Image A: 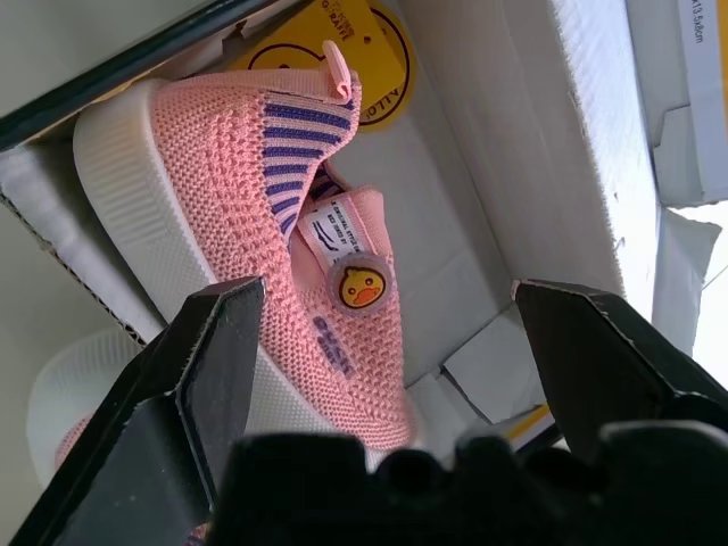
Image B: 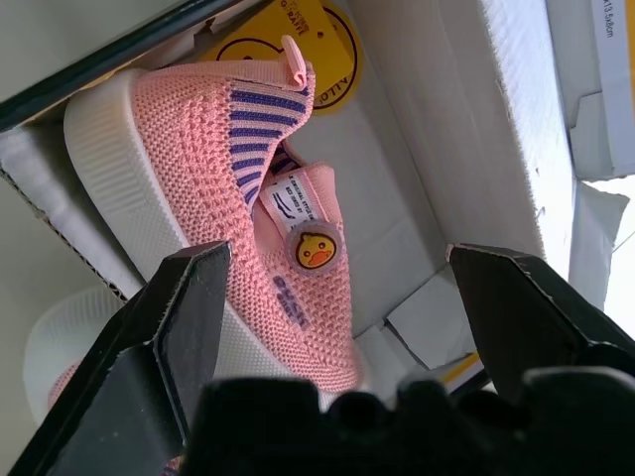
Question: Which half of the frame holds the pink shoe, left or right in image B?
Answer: left

